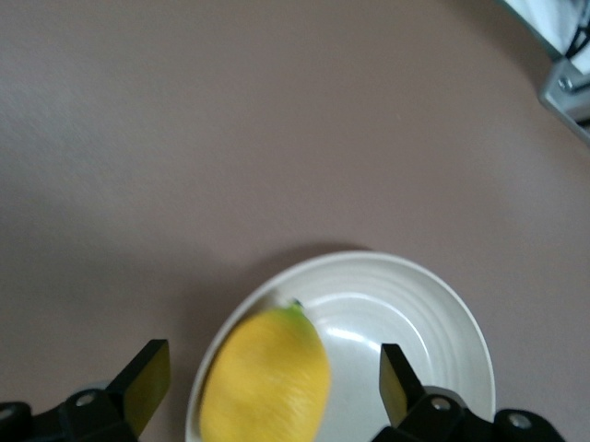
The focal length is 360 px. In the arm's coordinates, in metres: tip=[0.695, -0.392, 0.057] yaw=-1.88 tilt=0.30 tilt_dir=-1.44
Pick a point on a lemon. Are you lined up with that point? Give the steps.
Lemon: at (268, 378)
Going straight down, the gripper lands at: (275, 359)
Offset right in the picture ≈ -0.004 m
Offset up in the picture ≈ -0.007 m
Picture right, in the arm's axes = (cos(yaw), sin(yaw)) = (cos(-1.88), sin(-1.88)) = (-0.304, -0.953)
Picture up, in the arm's axes = (-sin(yaw), cos(yaw)) = (0.953, -0.304)
Move = offset right · picture right + offset up · picture up = -0.004 · (-0.304, -0.953) + (-0.007) · (0.953, -0.304) = (-0.005, 0.006) m
Target = tip + move = (0.695, -0.392) + (-0.005, 0.006) = (0.690, -0.386) m
Distance to move = √((-0.005)² + 0.006²) = 0.008 m
Lined up (within 0.02 m)? 0.008 < 0.02, so yes
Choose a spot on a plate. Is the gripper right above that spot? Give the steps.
Plate: at (424, 314)
Going straight down, the gripper lands at: (275, 359)
Offset right in the picture ≈ 0.112 m
Offset up in the picture ≈ 0.003 m
Picture right, in the arm's axes = (cos(yaw), sin(yaw)) = (cos(-1.88), sin(-1.88)) = (-0.304, -0.953)
Picture up, in the arm's axes = (-sin(yaw), cos(yaw)) = (0.953, -0.304)
Move = offset right · picture right + offset up · picture up = 0.112 · (-0.304, -0.953) + 0.003 · (0.953, -0.304) = (-0.031, -0.108) m
Target = tip + move = (0.695, -0.392) + (-0.031, -0.108) = (0.664, -0.500) m
Distance to move = √((-0.031)² + (-0.108)²) = 0.112 m
Lined up (within 0.02 m)? 0.112 ≥ 0.02, so no
